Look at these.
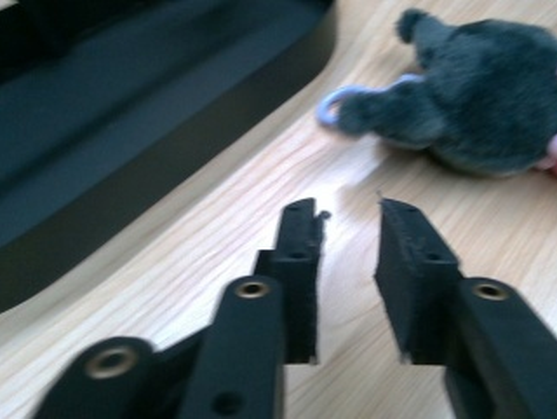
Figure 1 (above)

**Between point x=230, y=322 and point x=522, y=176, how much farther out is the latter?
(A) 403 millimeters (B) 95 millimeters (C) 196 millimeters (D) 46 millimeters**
B

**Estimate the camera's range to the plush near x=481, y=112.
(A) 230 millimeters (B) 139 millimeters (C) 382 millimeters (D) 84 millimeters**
B

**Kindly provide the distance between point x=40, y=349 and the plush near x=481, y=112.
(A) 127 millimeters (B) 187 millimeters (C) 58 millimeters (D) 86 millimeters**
B

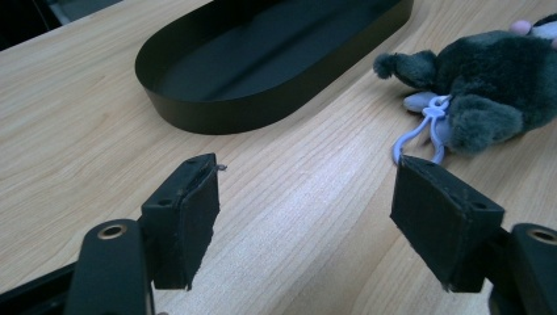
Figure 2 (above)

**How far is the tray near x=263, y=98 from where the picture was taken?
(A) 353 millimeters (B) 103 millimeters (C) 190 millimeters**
C

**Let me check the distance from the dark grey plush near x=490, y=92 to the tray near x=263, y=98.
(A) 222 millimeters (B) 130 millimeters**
B

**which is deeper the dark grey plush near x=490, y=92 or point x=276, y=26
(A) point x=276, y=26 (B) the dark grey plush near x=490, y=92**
A

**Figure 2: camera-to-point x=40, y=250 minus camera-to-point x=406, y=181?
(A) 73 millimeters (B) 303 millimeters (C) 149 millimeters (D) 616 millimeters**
A

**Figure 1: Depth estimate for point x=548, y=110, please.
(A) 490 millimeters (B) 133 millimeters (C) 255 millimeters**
B

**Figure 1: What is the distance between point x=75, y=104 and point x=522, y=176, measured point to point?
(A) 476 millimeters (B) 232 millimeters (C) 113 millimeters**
B

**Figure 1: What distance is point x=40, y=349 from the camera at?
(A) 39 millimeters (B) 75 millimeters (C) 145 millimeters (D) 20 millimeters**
C

